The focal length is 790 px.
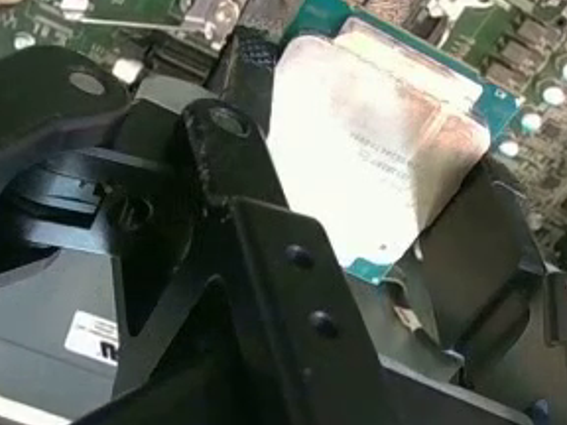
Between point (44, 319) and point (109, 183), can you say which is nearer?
point (109, 183)

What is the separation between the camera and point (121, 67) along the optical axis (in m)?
0.292

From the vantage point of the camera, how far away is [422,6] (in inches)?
11.22

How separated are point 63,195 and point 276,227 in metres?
0.031

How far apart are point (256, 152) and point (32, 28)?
225 millimetres

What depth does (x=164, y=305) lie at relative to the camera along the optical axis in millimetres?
100

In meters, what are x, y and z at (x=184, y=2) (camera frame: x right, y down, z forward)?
(-0.037, -0.079, 0.292)

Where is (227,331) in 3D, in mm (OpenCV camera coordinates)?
(-6, 13, 85)

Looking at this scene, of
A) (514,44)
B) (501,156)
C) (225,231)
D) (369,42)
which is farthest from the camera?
(501,156)

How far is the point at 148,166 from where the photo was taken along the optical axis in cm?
10.4

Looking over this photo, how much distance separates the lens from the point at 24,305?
0.243 meters

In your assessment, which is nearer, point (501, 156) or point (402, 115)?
point (402, 115)

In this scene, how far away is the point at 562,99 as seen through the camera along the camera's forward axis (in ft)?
0.983

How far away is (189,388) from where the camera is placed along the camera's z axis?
2.93 inches

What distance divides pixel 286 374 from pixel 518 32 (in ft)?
0.809

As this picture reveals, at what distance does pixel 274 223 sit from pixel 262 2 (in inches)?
8.34

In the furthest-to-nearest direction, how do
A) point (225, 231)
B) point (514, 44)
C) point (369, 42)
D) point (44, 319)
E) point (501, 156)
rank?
point (501, 156) → point (514, 44) → point (44, 319) → point (369, 42) → point (225, 231)

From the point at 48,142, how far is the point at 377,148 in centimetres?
6.8

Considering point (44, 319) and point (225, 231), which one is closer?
point (225, 231)

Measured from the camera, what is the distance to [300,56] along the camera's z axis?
0.133 metres

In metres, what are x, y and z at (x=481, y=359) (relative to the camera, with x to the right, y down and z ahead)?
(0.031, 0.023, 0.123)

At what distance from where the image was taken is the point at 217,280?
8.8cm

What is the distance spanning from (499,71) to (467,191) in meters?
0.166
